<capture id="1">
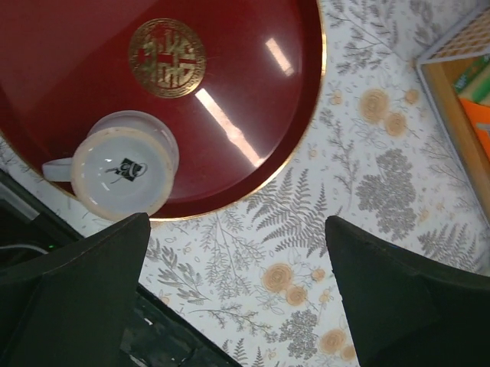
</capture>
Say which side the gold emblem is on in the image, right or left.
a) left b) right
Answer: a
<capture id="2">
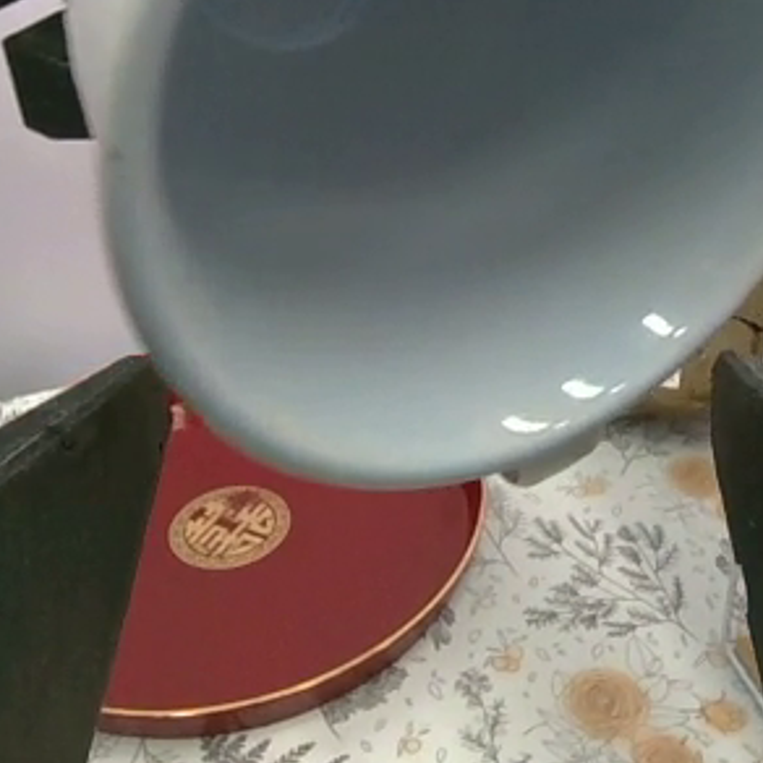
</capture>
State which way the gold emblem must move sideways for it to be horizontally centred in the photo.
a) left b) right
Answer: b
